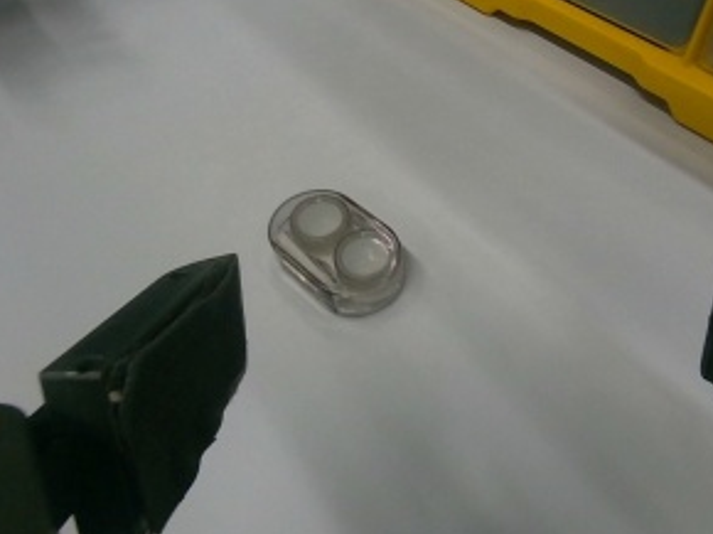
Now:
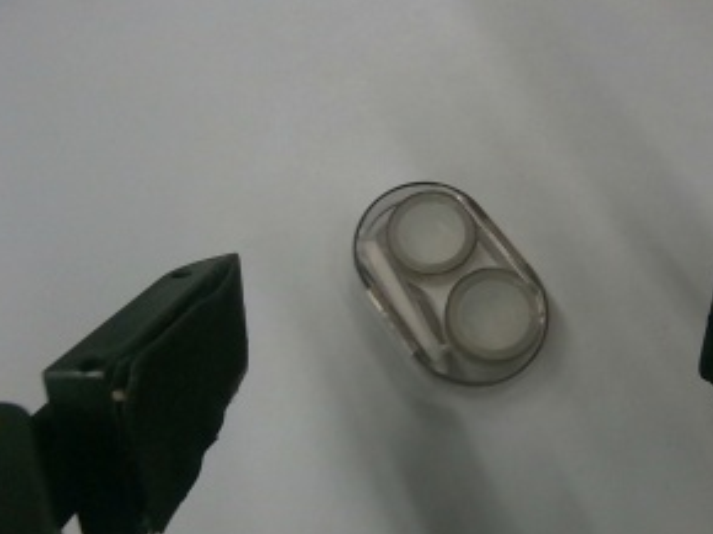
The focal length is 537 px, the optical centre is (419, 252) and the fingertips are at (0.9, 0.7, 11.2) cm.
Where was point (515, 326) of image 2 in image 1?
[378, 258]
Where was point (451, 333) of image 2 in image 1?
[339, 271]
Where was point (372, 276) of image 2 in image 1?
[285, 251]
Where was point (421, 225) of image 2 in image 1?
[313, 215]
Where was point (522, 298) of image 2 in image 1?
[380, 242]
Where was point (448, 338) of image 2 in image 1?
[338, 275]
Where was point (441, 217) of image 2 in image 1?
[325, 208]
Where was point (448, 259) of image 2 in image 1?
[333, 231]
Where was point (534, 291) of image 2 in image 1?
[388, 236]
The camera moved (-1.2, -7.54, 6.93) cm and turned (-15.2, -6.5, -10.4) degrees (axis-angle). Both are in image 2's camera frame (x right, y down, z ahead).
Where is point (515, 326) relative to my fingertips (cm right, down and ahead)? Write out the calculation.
In image 1: (378, 258)
Lens distortion: small
With the camera's turn undone = (378, 258) rotated by (15.2, 6.5, 10.4) degrees = (452, 111)
Disparity in y = 111 - 326 = -215 px
Pixels from centre = 111 - 252 = -141 px
Depth = (focal length × move down - pixels from centre × move ahead) / disparity = (537 × (-7.54) - (-141) × 6.93) / (-215) = (-4048.98 - (-977.13)) / (-215) = -3071.85 / (-215) = 14.3 cm
Right of the camera = (x - centre x) × depth / focal length = (515 - 419) × 14.3 / 537 = 2.6 cm
Down from the camera = (y - centre y) × depth / focal length = (326 - 252) × 14.3 / 537 = 2.0 cm
Offset = (right, down, depth) - fingertips = (2.6, 2.0, 14.3) - (0.9, 0.7, 11.2) = (1.7, 1.3, 3.1) cm
Between the fingers? no
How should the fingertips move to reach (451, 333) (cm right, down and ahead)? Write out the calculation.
In image 1: (339, 271)
Lens distortion: small
With the camera's turn undone = (339, 271) rotated by (15.2, 6.5, 10.4) degrees = (410, 118)
Disparity in y = 118 - 333 = -215 px
Pixels from centre = 118 - 252 = -134 px
Depth = (focal length × move down - pixels from centre × move ahead) / disparity = (537 × (-7.54) - (-134) × 6.93) / (-215) = (-4048.98 - (-928.62)) / (-215) = -3120.36 / (-215) = 14.5 cm
Right of the camera = (x - centre x) × depth / focal length = (451 - 419) × 14.5 / 537 = 0.9 cm
Down from the camera = (y - centre y) × depth / focal length = (333 - 252) × 14.5 / 537 = 2.2 cm
Offset = (right, down, depth) - fingertips = (0.9, 2.2, 14.5) - (0.9, 0.7, 11.2) = (0.0, 1.5, 3.3) cm
Between the fingers? no
